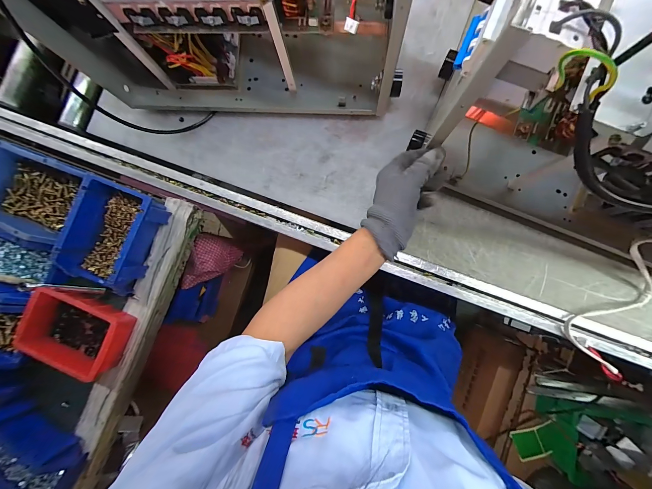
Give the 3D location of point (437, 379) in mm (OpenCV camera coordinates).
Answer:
(201, 241, 514)

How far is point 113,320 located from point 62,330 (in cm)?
12.7

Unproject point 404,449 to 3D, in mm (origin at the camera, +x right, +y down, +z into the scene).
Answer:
(59, 155, 218)

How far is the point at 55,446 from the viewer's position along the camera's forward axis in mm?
445

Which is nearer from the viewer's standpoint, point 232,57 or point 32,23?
point 32,23

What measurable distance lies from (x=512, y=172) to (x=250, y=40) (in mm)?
489

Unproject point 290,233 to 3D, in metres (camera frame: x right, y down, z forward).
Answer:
(-0.062, -0.019, 0.496)

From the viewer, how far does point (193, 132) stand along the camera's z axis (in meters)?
0.513

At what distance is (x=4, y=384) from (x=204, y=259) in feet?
1.181

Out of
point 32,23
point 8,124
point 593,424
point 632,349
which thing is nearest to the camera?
point 32,23

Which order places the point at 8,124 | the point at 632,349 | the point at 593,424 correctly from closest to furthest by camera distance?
1. the point at 632,349
2. the point at 8,124
3. the point at 593,424

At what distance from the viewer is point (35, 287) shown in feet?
1.486

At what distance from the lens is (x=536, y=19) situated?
20.7cm

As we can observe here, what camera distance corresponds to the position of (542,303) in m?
0.458

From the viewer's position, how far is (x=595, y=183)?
265 millimetres

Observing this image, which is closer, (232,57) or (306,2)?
(306,2)

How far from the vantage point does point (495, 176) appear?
460mm

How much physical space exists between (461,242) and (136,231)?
0.499 m

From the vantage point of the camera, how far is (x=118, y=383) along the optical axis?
466 mm

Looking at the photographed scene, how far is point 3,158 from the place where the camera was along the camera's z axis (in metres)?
0.492

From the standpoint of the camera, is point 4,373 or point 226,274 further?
point 226,274

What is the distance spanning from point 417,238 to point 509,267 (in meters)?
0.155

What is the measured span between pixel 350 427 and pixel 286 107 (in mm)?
485
